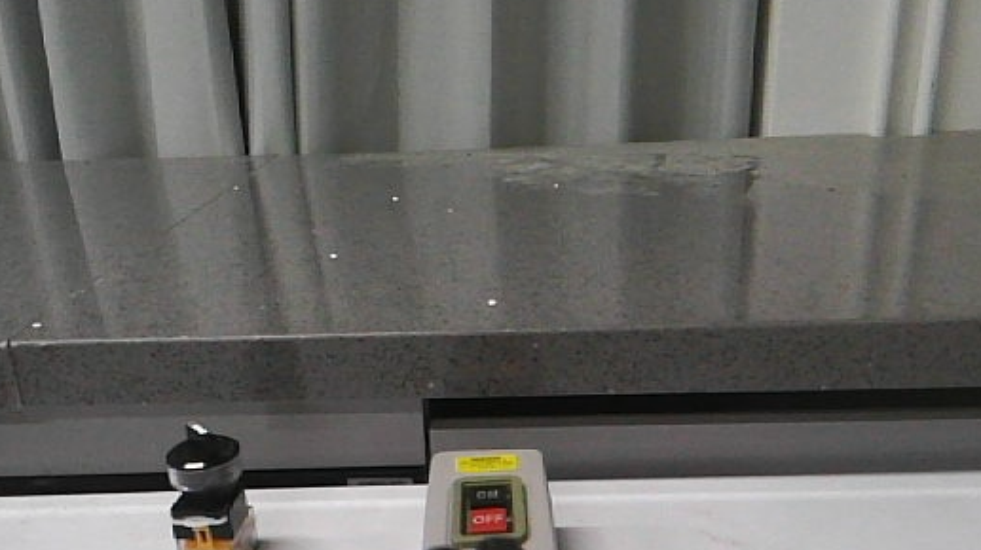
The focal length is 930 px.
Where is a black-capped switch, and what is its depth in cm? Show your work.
Location: (207, 497)
Edge pixels: (171, 505), (244, 499)
Size in the image = √((244 - 171)² + (505 - 499)²) = 73 px
True size ≈ 3.4 cm
Distance from the camera = focal length · true size / size in the image = 930 · 3.4 / 73 = 43.3 cm
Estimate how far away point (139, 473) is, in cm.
55.3
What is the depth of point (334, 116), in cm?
109.1
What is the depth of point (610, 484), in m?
0.537
